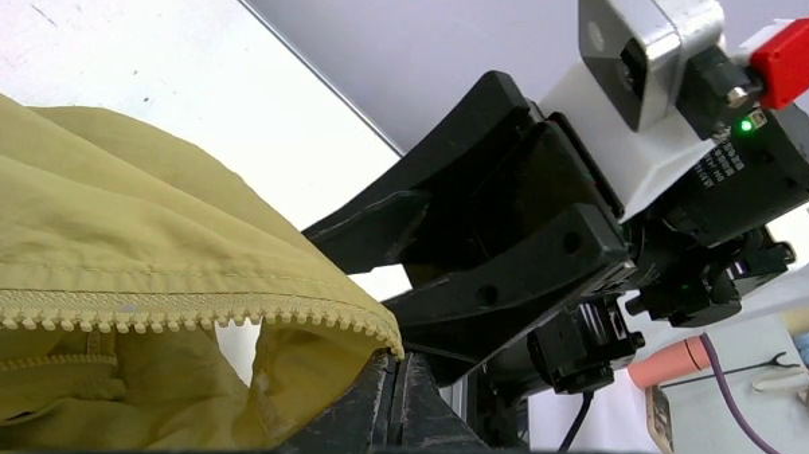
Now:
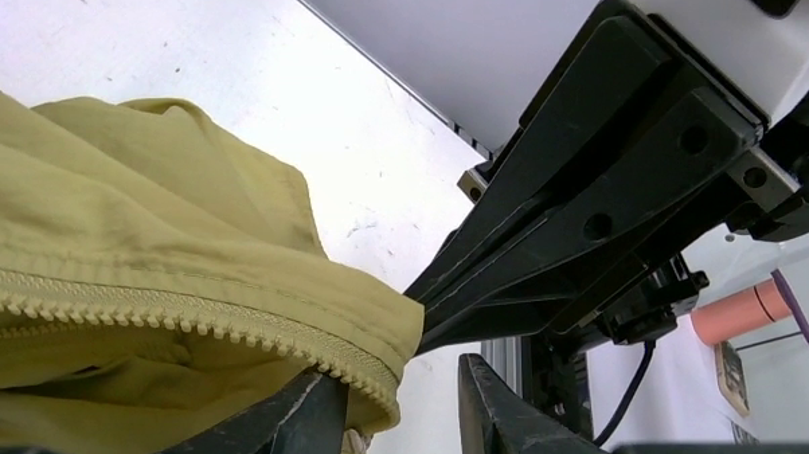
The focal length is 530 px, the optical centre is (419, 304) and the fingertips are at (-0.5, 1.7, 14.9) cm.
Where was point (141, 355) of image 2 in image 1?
[77, 395]
